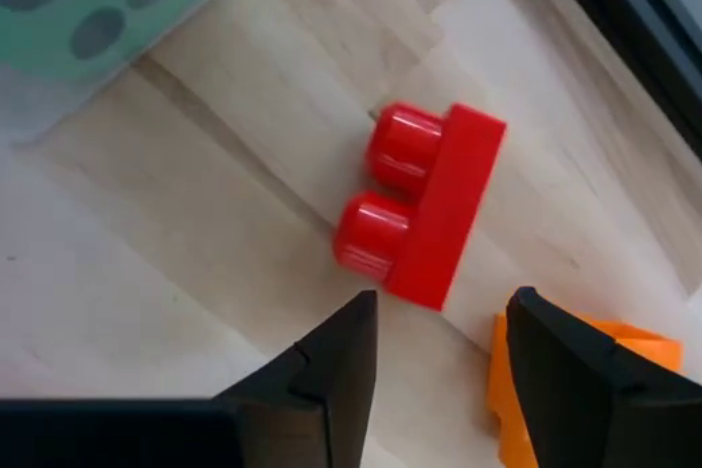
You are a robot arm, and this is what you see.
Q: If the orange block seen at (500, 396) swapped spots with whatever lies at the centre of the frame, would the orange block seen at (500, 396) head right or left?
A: left
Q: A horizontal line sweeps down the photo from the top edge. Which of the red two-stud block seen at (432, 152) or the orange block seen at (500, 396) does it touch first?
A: the red two-stud block
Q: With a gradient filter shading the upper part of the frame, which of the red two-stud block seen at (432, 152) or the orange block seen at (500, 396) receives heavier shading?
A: the red two-stud block
